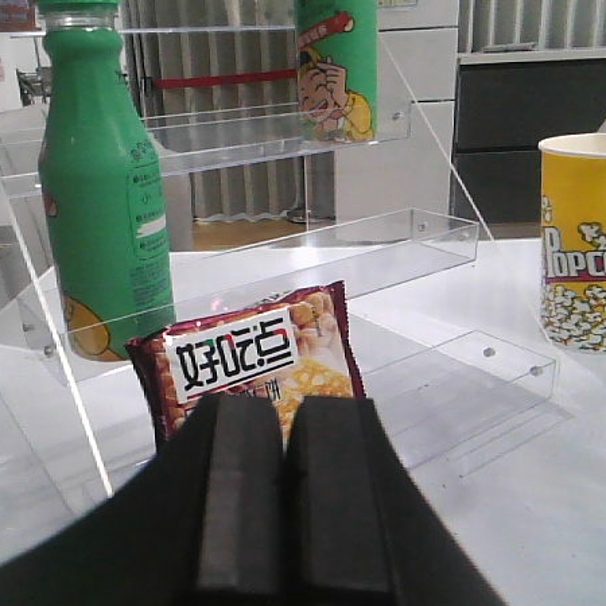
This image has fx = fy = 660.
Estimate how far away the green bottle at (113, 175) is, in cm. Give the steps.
Real size ≈ 6.3 cm
Edges: (42, 185), (160, 170)
Size in pixels = √((160 - 42)² + (185 - 170)²) = 119 px
Distance = focal length × real size / size in pixels = 660 × 6.3 / 119 = 34.9 cm
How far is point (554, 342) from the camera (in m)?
0.606
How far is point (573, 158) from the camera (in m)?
0.534
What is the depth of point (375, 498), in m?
0.084
